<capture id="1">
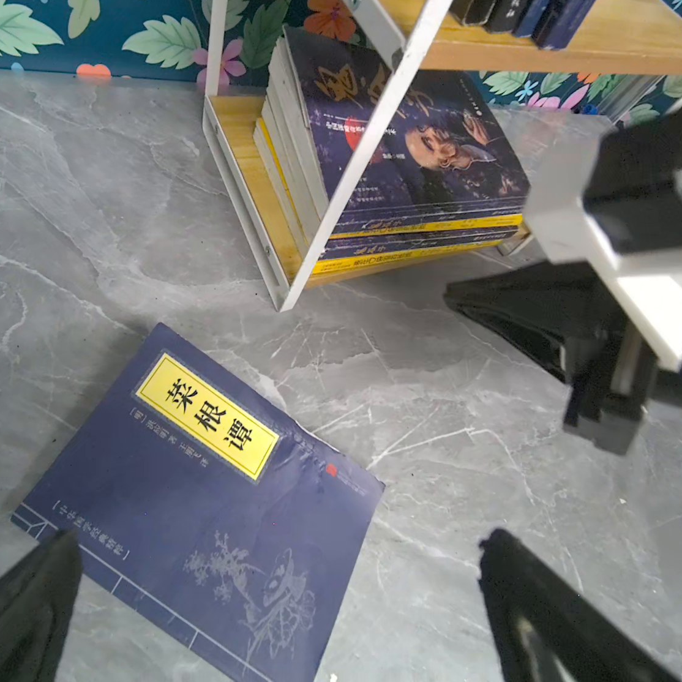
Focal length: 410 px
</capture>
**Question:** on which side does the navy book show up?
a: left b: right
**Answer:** a

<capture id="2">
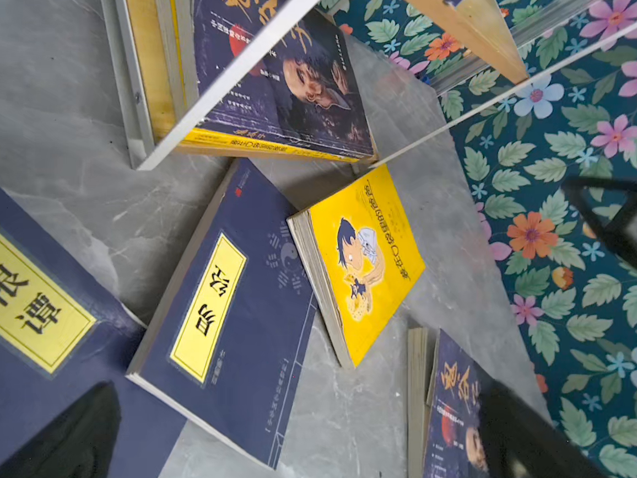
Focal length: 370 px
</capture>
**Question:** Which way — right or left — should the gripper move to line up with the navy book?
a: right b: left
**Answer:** b

